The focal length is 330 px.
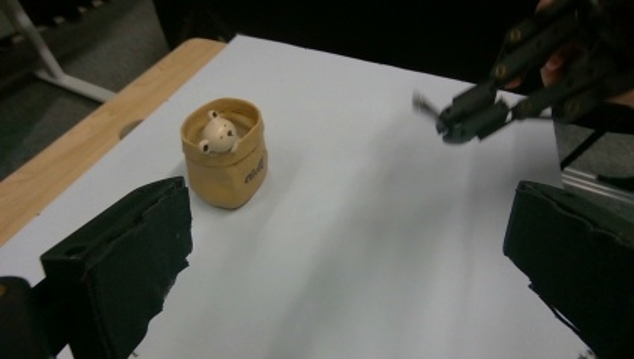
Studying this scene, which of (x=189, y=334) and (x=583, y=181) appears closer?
(x=189, y=334)

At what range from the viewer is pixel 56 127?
4.345 ft

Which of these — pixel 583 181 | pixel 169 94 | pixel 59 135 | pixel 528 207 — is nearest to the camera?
pixel 528 207

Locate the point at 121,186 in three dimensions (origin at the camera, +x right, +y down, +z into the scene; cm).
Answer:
(-20.7, 0.7, 34.2)

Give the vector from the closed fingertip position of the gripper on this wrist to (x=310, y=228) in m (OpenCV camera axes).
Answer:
(-0.016, 0.039, 0.202)

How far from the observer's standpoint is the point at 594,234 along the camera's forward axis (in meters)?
0.06

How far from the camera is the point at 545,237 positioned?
2.95 inches

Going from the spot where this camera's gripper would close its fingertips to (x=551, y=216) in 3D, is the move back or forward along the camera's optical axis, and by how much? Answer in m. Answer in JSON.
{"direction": "back", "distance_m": 0.041}

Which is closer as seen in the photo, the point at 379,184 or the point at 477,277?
the point at 477,277

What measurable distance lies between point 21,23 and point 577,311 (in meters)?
1.85

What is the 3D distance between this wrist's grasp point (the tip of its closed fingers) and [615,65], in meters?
0.17

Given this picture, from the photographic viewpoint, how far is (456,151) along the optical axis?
392mm

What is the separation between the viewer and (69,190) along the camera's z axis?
0.34m

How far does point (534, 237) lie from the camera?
7.8 cm

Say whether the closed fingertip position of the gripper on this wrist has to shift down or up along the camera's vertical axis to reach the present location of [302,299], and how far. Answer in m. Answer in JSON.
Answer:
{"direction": "down", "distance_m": 0.093}

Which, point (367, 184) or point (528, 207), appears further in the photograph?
point (367, 184)

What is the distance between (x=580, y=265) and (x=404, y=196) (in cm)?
28.2

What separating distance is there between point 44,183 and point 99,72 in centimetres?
150.2

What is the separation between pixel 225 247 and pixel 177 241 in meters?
0.23

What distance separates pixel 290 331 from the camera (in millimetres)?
254

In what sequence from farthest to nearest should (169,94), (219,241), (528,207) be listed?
1. (169,94)
2. (219,241)
3. (528,207)

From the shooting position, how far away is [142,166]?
1.184 feet

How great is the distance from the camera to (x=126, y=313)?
6.2 centimetres

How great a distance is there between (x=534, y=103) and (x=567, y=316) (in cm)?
15.2

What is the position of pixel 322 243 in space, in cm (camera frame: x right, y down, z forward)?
(0.5, 5.9, 30.6)

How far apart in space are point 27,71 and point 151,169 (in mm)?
1800

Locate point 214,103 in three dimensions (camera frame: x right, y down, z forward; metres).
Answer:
(-0.101, -0.075, 0.319)
